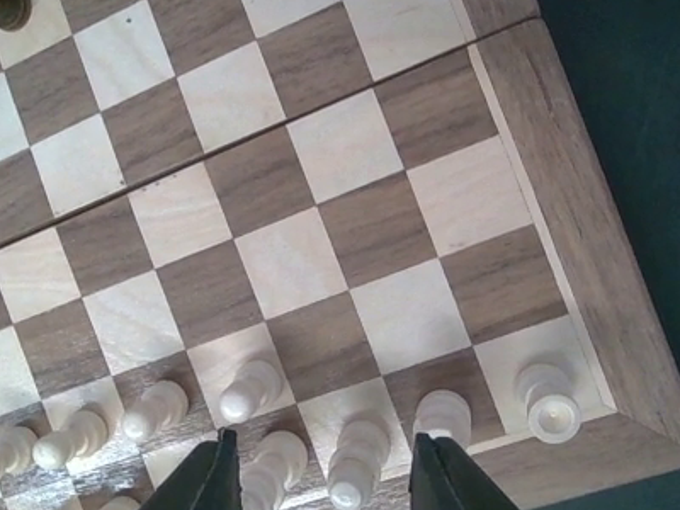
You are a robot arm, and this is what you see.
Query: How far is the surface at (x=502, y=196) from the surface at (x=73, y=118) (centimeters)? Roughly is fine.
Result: Best guess: 15 cm.
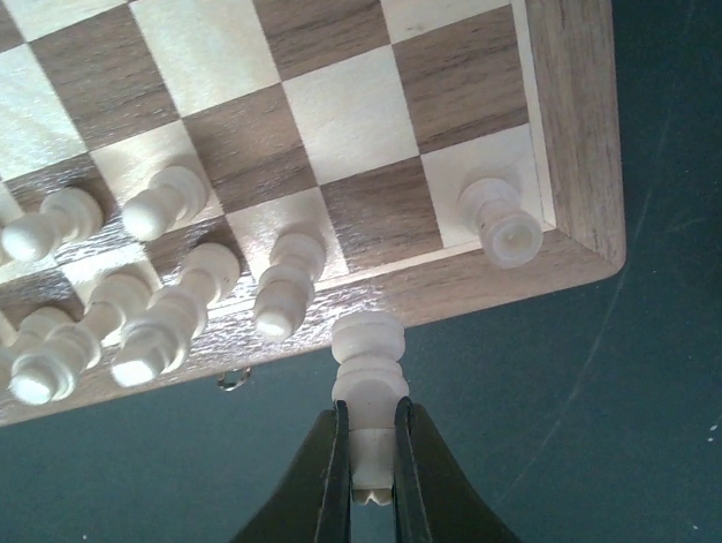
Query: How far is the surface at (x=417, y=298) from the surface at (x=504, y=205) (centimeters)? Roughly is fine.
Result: Best guess: 5 cm.
